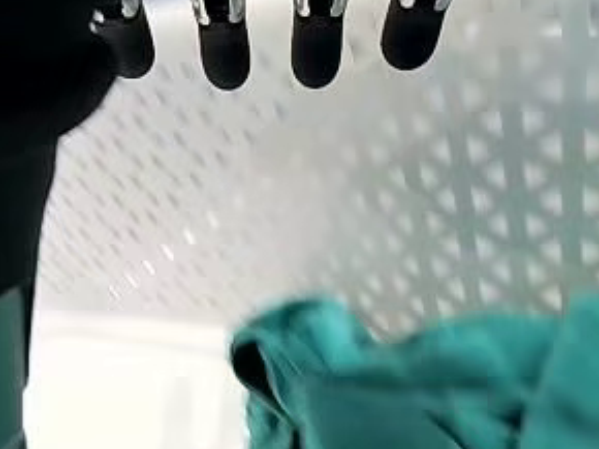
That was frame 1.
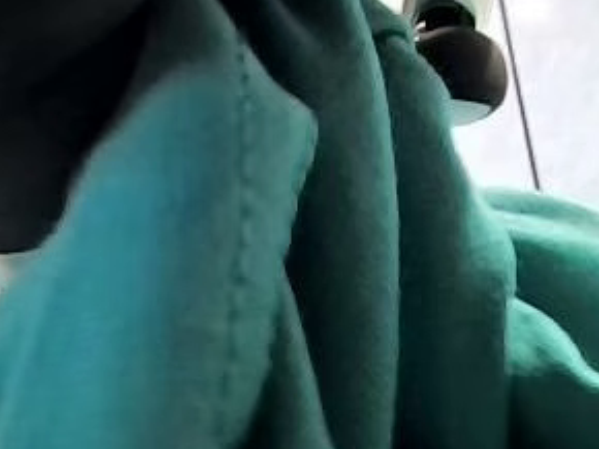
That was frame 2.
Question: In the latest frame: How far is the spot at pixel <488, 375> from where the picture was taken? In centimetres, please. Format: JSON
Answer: {"answer_cm": 7.6}

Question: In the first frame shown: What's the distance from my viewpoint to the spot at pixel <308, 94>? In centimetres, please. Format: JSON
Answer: {"answer_cm": 22.9}

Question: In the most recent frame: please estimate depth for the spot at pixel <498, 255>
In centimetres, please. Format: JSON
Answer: {"answer_cm": 8.0}

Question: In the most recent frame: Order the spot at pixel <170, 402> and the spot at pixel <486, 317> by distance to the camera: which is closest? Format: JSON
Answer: {"answer": "spot at pixel <170, 402>"}

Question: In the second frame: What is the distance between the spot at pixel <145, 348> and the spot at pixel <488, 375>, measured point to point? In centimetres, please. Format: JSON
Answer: {"answer_cm": 4.2}

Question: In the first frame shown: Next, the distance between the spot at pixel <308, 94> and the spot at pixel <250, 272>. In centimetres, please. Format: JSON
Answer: {"answer_cm": 9.5}

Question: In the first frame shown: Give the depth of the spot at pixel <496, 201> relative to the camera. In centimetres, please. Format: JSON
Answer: {"answer_cm": 22.6}

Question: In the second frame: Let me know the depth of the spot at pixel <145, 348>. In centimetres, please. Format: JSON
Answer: {"answer_cm": 5.1}

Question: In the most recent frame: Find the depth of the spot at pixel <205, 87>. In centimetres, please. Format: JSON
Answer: {"answer_cm": 6.0}

